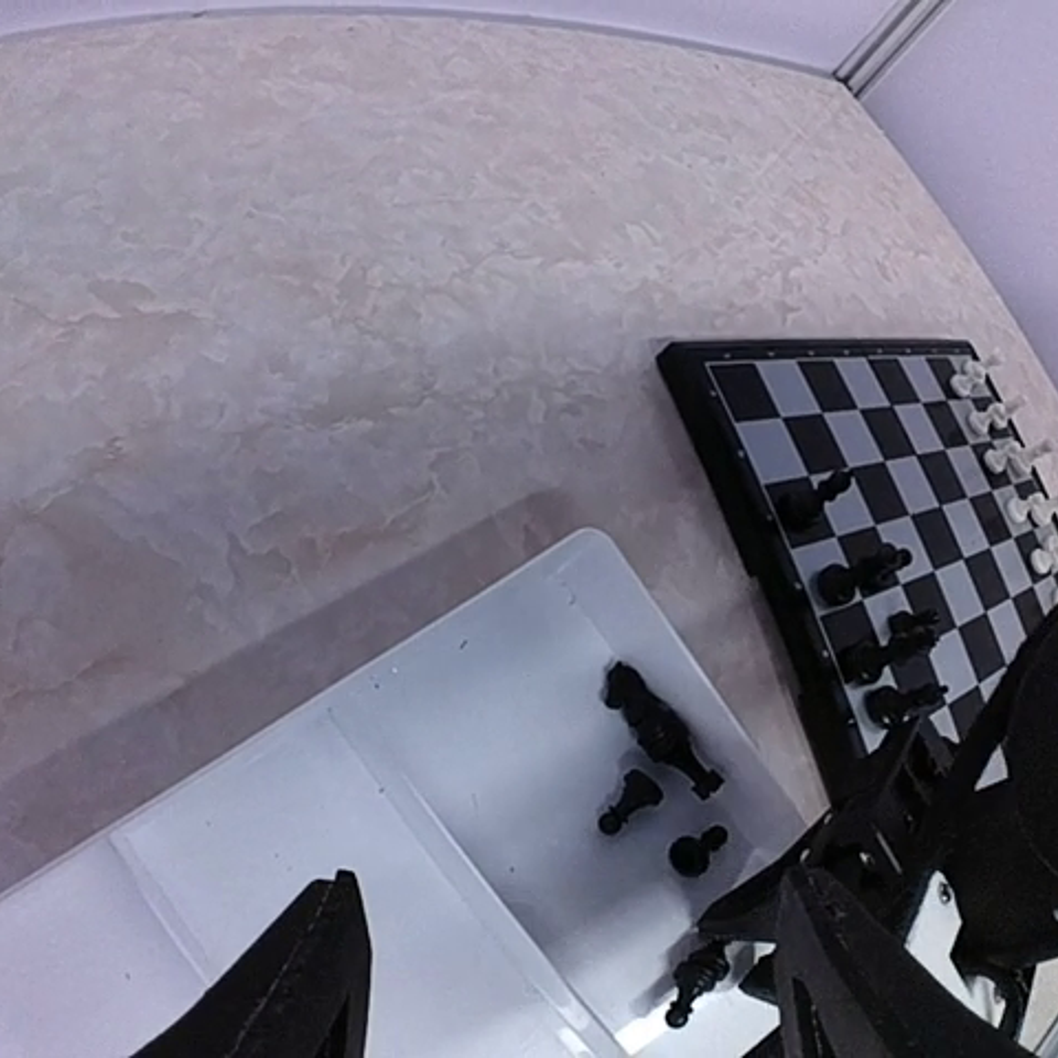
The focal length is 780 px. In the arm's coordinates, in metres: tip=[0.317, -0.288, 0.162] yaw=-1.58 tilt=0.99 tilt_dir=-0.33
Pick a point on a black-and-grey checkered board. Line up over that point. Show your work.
Black-and-grey checkered board: at (810, 413)
Spot straight below the gripper: (361, 896)
Error right in the image ≈ 0.199 m
Error up in the image ≈ 0.219 m
Image right, in the arm's axes = (cos(yaw), sin(yaw)) = (cos(-1.58), sin(-1.58)) = (-0.009, -1.000)
Image up, in the arm's axes = (-sin(yaw), cos(yaw)) = (1.000, -0.009)
Move = error right × image right + error up × image up = 0.199 × (-0.009, -1.000) + 0.219 × (1.000, -0.009) = (0.217, -0.201) m
New position = tip + move = (0.317, -0.288) + (0.217, -0.201) = (0.534, -0.489) m
Length of the move = √(0.217² + (-0.201)²) = 0.296 m
Lined up before moving (within 0.02 m)? 0.296 ≥ 0.02, so no
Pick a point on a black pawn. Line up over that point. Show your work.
Black pawn: at (638, 787)
Spot straight below the gripper: (361, 896)
Error right in the image ≈ 0.095 m
Error up in the image ≈ 0.039 m
Image right, in the arm's axes = (cos(yaw), sin(yaw)) = (cos(-1.58), sin(-1.58)) = (-0.009, -1.000)
Image up, in the arm's axes = (-sin(yaw), cos(yaw)) = (1.000, -0.009)
Move = error right × image right + error up × image up = 0.095 × (-0.009, -1.000) + 0.039 × (1.000, -0.009) = (0.038, -0.095) m
New position = tip + move = (0.317, -0.288) + (0.038, -0.095) = (0.355, -0.383) m
Length of the move = √(0.038² + (-0.095)²) = 0.102 m
Lined up before moving (within 0.02 m)? 0.102 ≥ 0.02, so no
